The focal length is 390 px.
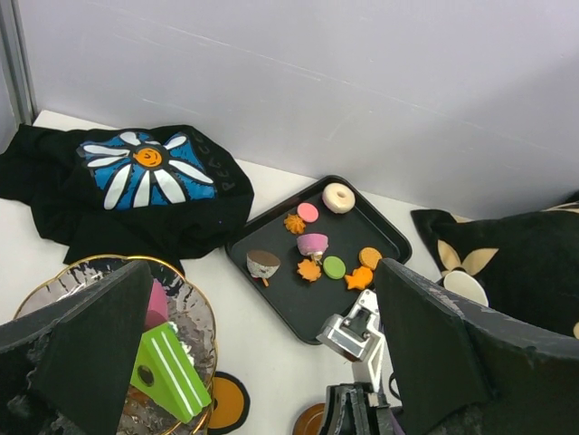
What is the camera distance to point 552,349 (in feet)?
0.23

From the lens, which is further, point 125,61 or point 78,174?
point 125,61

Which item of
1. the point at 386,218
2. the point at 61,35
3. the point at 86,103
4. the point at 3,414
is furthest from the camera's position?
the point at 386,218

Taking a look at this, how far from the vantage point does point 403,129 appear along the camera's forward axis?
0.75 meters

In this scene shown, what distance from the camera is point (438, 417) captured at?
9.9 centimetres

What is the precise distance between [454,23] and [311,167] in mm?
358

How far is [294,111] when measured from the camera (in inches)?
28.32

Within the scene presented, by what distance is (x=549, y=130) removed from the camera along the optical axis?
2.490 feet

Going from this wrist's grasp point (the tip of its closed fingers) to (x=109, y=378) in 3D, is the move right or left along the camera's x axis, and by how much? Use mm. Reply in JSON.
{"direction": "left", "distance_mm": 40}

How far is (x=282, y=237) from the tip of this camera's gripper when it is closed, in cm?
58.4

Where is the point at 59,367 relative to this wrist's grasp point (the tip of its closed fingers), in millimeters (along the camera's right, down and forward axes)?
(-38, 13, -69)

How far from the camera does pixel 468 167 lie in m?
0.83

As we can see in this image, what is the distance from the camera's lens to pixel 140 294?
0.13m

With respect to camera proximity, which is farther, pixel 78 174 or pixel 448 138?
pixel 448 138

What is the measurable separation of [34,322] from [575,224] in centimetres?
85.9

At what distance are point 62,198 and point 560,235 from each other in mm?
839

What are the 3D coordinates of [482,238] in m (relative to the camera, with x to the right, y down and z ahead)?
(0.371, 0.041, 0.775)

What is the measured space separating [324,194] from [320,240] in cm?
13.5

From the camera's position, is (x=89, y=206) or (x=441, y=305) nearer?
(x=441, y=305)

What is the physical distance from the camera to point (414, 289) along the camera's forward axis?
0.370ft

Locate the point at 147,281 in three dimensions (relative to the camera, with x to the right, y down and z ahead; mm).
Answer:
(-53, 24, 142)

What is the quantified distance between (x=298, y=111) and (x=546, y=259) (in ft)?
1.67

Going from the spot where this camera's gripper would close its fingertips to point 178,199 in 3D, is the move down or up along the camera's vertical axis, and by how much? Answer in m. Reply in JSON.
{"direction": "up", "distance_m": 0.048}

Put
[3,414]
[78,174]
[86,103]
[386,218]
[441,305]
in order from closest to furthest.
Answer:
[3,414] → [441,305] → [78,174] → [86,103] → [386,218]

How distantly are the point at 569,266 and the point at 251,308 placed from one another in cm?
53.9

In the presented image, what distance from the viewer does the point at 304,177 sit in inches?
33.32

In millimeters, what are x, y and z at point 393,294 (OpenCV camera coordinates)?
(34, 25, 129)
